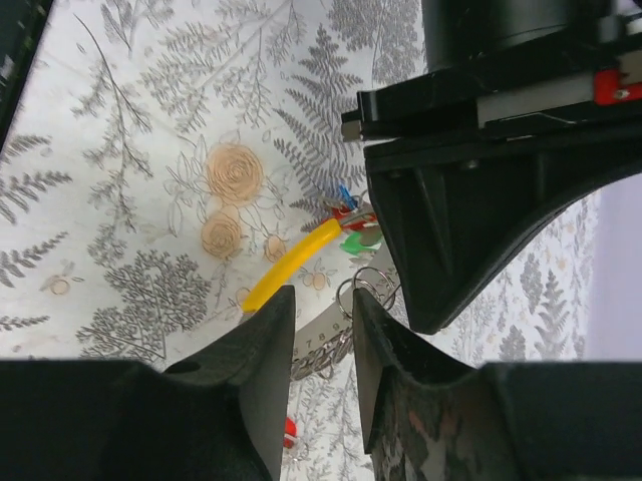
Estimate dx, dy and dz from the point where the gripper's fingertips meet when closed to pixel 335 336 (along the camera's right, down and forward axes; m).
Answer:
(0.006, 0.022, 0.026)

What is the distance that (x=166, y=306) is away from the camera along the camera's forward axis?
0.227 m

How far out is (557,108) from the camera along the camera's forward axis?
3.81 inches

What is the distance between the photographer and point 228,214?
9.80 inches

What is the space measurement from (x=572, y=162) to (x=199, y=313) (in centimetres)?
20.5

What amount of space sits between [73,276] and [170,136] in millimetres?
92

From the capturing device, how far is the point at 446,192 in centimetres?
14.5

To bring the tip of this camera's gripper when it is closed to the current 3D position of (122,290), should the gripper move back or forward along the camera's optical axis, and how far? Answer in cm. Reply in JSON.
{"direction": "forward", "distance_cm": 6.4}

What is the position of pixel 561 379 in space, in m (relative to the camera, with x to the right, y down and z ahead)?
(0.020, 0.011, 0.033)

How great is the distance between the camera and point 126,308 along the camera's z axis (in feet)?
0.704

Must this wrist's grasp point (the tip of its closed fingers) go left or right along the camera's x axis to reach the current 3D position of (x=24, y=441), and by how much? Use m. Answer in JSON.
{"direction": "left", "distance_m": 0.023}

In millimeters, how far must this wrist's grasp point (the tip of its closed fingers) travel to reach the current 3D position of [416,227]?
47

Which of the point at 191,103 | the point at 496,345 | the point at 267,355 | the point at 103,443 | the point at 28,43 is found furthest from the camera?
the point at 496,345

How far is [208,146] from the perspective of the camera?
0.791ft

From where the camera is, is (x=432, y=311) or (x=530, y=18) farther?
(x=432, y=311)

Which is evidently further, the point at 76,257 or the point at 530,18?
the point at 76,257

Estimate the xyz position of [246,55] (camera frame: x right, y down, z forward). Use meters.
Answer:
(-0.051, -0.124, 0.255)

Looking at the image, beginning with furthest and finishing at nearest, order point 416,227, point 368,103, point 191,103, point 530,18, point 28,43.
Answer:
point 191,103, point 28,43, point 416,227, point 368,103, point 530,18

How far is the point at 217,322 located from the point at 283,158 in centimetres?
11.8

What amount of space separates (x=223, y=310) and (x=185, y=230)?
55 millimetres

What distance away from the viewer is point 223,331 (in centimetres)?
24.8

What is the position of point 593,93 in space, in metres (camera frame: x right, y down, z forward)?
(0.063, -0.036, 0.091)

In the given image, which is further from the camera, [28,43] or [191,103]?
[191,103]

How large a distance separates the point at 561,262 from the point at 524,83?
0.514 metres

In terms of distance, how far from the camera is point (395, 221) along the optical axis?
0.164 metres

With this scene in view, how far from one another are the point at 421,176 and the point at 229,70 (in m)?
0.169

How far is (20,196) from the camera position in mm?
187
